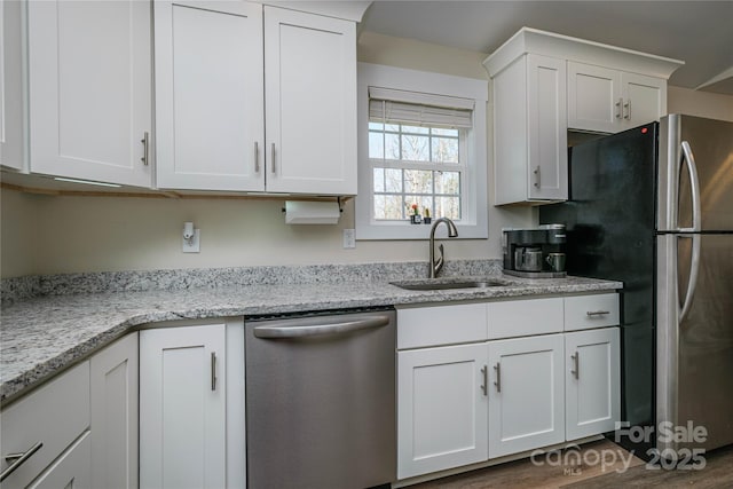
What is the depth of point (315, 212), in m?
1.820
